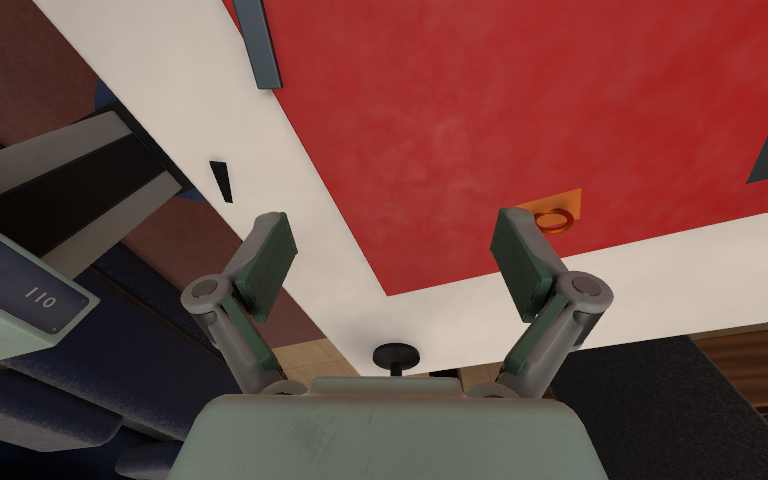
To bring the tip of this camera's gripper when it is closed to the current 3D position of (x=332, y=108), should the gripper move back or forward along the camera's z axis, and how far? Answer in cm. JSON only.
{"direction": "forward", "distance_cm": 21.4}

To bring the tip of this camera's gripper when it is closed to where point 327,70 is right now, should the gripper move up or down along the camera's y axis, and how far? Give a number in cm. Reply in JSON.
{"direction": "up", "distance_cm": 18.9}

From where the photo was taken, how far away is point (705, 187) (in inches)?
15.79

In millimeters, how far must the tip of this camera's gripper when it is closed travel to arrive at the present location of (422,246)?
355

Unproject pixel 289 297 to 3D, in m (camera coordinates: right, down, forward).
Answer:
(-0.563, 0.343, 1.691)

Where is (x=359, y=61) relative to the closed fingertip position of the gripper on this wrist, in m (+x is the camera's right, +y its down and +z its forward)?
(-0.031, -0.195, 0.182)

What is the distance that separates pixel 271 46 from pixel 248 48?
25 mm

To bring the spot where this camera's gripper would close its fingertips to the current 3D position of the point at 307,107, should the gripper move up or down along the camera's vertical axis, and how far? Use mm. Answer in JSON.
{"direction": "up", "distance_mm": 159}

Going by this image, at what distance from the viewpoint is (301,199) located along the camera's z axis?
1.453ft

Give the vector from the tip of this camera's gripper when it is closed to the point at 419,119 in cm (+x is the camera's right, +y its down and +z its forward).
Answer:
(4.1, -14.6, 21.9)

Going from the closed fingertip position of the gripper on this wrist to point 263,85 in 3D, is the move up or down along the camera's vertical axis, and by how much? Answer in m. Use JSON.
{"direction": "up", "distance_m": 0.175}

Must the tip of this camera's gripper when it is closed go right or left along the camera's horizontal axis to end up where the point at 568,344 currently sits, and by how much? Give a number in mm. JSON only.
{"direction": "right", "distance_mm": 49}

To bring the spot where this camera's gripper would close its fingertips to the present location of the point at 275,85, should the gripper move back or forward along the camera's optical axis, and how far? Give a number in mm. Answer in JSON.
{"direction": "forward", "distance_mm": 194}

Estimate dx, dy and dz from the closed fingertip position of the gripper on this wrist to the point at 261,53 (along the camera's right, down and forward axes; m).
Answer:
(-0.138, -0.200, 0.175)

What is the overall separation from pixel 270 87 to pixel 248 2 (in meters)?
0.076

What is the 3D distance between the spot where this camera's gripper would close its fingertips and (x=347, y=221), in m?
0.327

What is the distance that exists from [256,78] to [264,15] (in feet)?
0.202

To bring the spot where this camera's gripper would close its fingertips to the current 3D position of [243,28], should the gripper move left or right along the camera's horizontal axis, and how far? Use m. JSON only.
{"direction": "left", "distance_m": 0.151}

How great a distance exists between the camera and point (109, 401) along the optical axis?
1.260m

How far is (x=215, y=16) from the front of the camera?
30.3 cm
